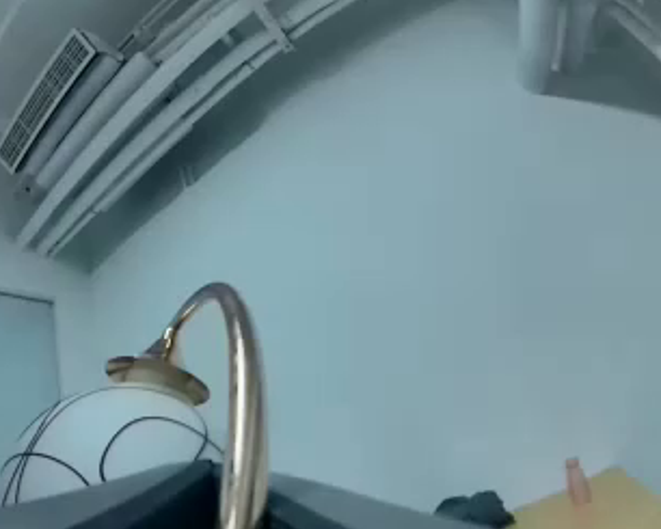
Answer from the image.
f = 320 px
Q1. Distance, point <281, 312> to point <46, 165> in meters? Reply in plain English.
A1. They're about 1.55 m apart.

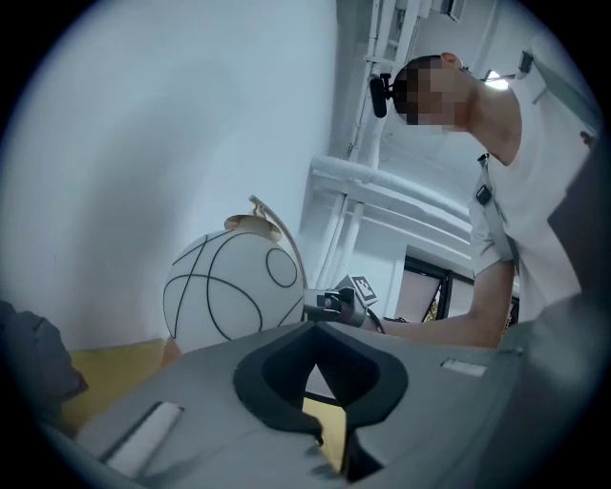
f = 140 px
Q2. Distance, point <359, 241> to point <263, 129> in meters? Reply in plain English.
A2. They're about 1.24 m apart.

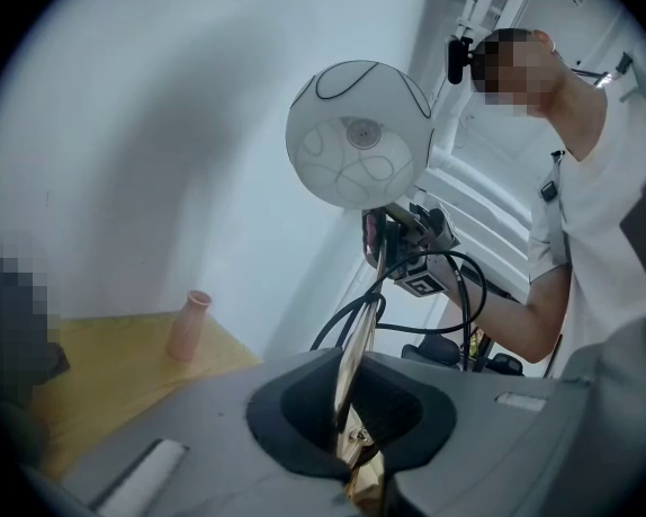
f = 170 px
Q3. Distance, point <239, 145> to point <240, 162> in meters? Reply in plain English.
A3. They're about 0.04 m apart.

